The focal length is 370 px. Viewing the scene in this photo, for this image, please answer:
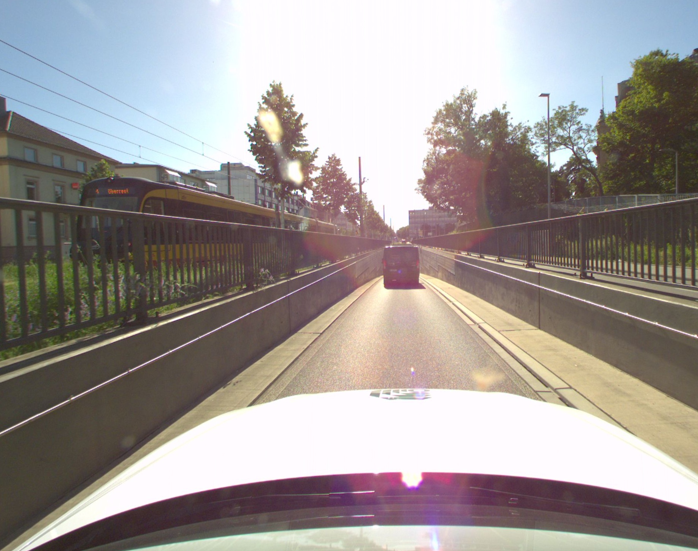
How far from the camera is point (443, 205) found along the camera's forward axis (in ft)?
202

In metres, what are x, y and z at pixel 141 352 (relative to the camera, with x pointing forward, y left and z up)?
(3.38, 1.72, -0.62)

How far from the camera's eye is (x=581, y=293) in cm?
509

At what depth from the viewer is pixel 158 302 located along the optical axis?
12.8 ft

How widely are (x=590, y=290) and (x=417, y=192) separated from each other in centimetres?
5630

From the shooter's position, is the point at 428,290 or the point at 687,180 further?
the point at 687,180

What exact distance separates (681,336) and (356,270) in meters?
15.3

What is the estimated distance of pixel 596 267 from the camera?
16.6 feet

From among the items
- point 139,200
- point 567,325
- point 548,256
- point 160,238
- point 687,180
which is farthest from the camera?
point 687,180

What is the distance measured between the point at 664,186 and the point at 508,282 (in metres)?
29.8

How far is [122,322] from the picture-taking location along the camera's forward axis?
11.7ft

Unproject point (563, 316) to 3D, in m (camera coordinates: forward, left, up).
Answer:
(5.74, -3.55, -0.69)

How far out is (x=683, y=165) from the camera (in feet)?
81.7

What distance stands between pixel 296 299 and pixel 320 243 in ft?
12.8

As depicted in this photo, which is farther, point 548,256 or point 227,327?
point 548,256

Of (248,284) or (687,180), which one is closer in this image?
(248,284)

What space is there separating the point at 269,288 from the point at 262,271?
31cm

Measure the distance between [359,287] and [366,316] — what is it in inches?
347

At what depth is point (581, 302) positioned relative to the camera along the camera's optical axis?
5.12 metres

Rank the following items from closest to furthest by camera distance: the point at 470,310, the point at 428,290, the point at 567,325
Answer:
the point at 567,325 < the point at 470,310 < the point at 428,290

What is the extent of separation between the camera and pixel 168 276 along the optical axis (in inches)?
157

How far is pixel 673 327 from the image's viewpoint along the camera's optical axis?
3.27 m

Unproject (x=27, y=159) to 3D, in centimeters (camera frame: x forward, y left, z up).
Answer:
(4273, 3362, 1228)
